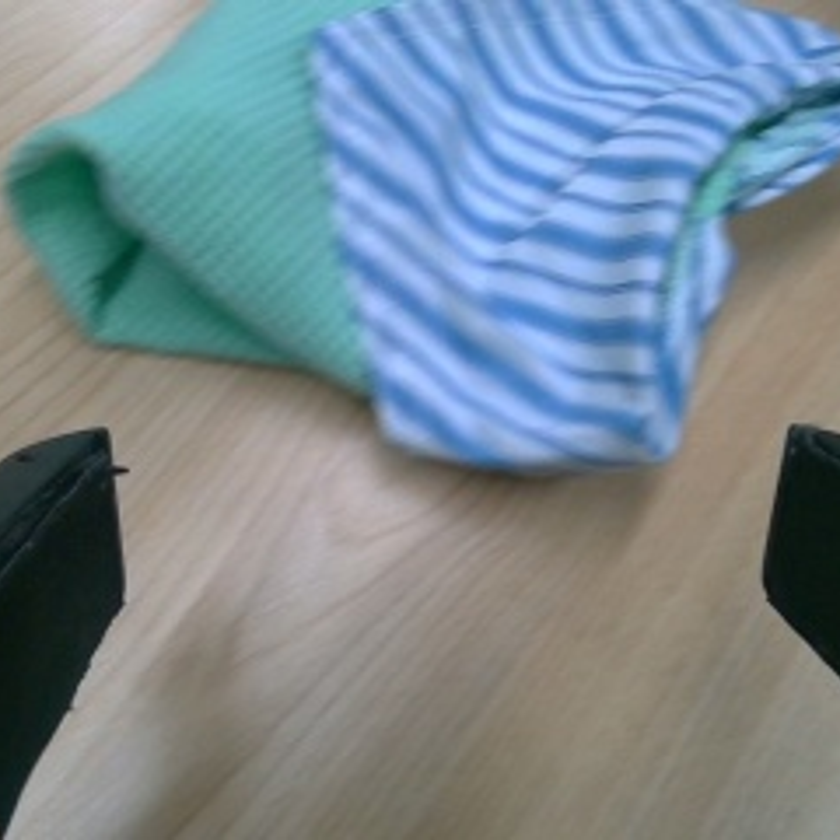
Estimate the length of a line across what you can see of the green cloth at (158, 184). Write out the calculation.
Actual size ≈ 6.3 cm
Endpoints: (8, 177), (326, 192)
Apparent size = √((326 − 8)² + (192 − 177)²) = 318 px
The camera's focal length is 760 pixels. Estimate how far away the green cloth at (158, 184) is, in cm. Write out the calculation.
Distance from the camera = focal length × actual size / apparent size = 760 × 6.3 / 318 = 15.1 cm
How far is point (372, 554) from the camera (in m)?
0.138
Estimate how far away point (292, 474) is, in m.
0.144
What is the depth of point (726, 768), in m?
0.124
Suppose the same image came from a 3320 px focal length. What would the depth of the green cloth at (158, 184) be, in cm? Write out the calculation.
Distance from the camera = focal length × actual size / apparent size = 3320 × 6.3 / 318 = 65.8 cm
